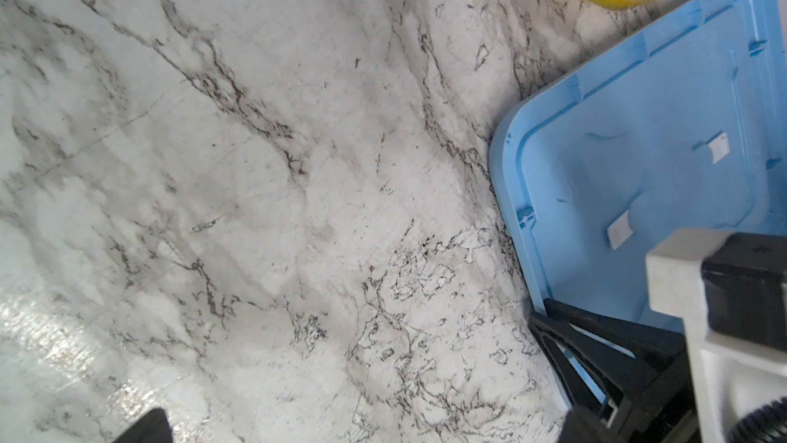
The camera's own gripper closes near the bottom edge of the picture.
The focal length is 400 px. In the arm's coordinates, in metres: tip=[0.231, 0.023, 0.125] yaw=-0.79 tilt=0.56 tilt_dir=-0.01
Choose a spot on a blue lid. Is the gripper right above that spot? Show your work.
Blue lid: pixel (652, 146)
Going straight down, the gripper lands at: (263, 292)
Error right in the image ≈ 0.299 m
Error up in the image ≈ 0.077 m
Image right, in the arm's axes = (cos(yaw), sin(yaw)) = (cos(-0.79), sin(-0.79)) = (0.704, -0.710)
Image up, in the arm's axes = (-sin(yaw), cos(yaw)) = (0.710, 0.704)
Move = error right × image right + error up × image up = 0.299 × (0.704, -0.710) + 0.077 × (0.710, 0.704) = (0.265, -0.158) m
Target = tip + move = (0.231, 0.023) + (0.265, -0.158) = (0.496, -0.135) m
Length of the move = √(0.265² + (-0.158)²) = 0.309 m
Lined up (within 0.02 m)? 0.309 ≥ 0.02, so no
